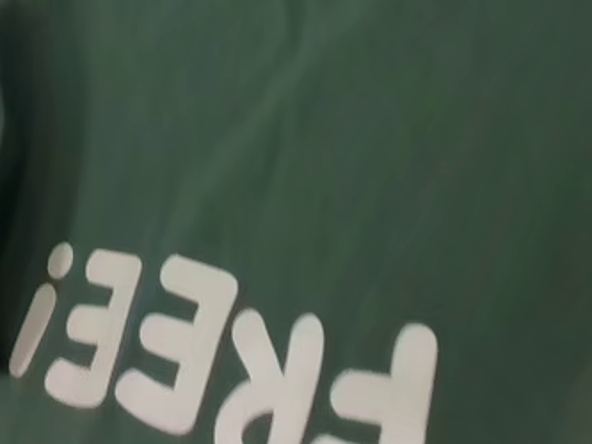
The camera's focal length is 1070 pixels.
> Which object has the greater depth, the surface at x=342, y=11 or the surface at x=473, y=375? Reply in plain English.
Comparing the surface at x=342, y=11 with the surface at x=473, y=375, the object at greater depth is the surface at x=342, y=11.
> Along the viewing direction, how far away is the surface at x=473, y=111? Reply in plain English.
Seen from the camera, the surface at x=473, y=111 lies at a depth of 300 mm.
> What is the true 3D distance from the surface at x=473, y=375 to the surface at x=473, y=111? Reply in plain English.
The Euclidean distance from the surface at x=473, y=375 to the surface at x=473, y=111 measures 73 mm.
> Which of these is closer to the viewer: the surface at x=290, y=318 or the surface at x=482, y=412? Reply in plain English.
Of the surface at x=482, y=412 and the surface at x=290, y=318, the one nearer the lens is the surface at x=482, y=412.
> The surface at x=310, y=329 is how far from the camera? Reply in plain English.
From the viewpoint of this photo, the surface at x=310, y=329 is 314 mm away.
> I'd like the distance from the camera to the surface at x=552, y=57. Reply in plain English.
The surface at x=552, y=57 has a depth from the camera of 290 mm.
> Estimate the distance that separates the surface at x=552, y=57 and the surface at x=342, y=11. Reply in plain English.
The Euclidean distance from the surface at x=552, y=57 to the surface at x=342, y=11 measures 76 mm.
